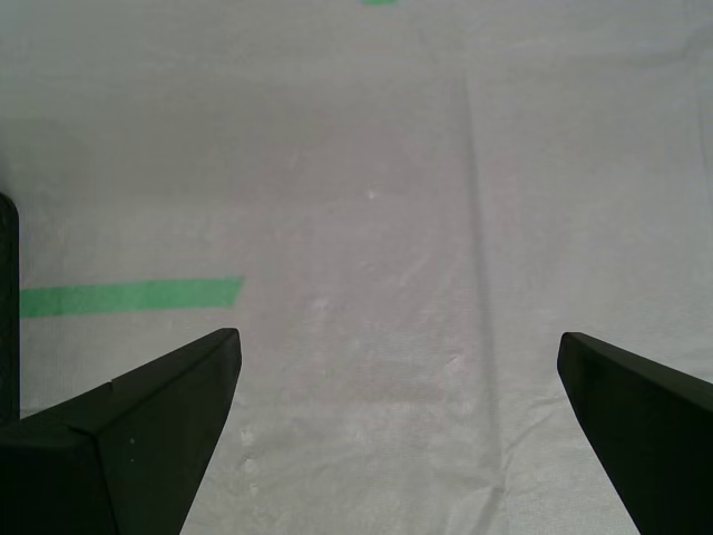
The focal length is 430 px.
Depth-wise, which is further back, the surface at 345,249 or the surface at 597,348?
The surface at 345,249.
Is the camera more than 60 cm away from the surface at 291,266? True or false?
False.
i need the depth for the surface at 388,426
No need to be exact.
Approximately 28 cm.
